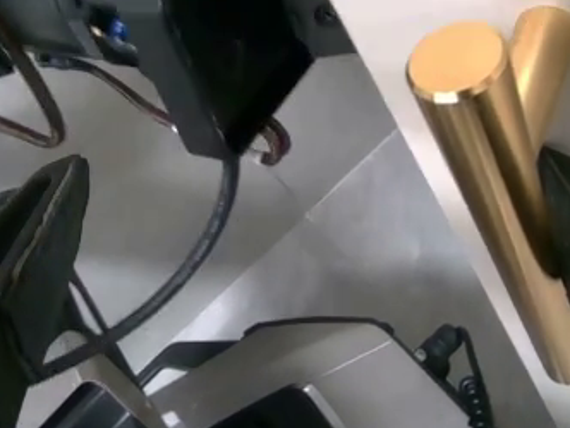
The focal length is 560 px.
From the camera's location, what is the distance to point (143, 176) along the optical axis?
750mm

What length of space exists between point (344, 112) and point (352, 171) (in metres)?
0.131

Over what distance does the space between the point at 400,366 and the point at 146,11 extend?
0.469m

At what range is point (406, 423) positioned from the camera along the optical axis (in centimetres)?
51.2

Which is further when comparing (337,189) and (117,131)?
(337,189)

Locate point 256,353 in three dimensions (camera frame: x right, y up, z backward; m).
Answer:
(-0.031, -0.145, -0.595)

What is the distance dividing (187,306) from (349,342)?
1.514ft

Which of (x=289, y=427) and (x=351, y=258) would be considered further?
(x=351, y=258)

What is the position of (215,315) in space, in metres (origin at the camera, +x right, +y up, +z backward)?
(-0.121, -0.174, -0.972)

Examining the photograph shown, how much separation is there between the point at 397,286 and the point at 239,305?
10.76 inches

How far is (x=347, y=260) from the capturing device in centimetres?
89.3

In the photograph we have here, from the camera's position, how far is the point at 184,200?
81.4 centimetres

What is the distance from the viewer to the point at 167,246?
0.858 meters

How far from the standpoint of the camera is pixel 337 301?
87.3cm

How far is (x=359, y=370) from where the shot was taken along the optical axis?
55.2 centimetres

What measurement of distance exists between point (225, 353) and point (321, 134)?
383 mm

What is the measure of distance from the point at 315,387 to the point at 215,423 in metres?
0.105

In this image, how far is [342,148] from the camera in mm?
889

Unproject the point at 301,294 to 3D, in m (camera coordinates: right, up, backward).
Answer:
(0.025, -0.129, -0.910)

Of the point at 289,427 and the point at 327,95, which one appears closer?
the point at 289,427

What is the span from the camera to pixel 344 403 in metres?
0.545
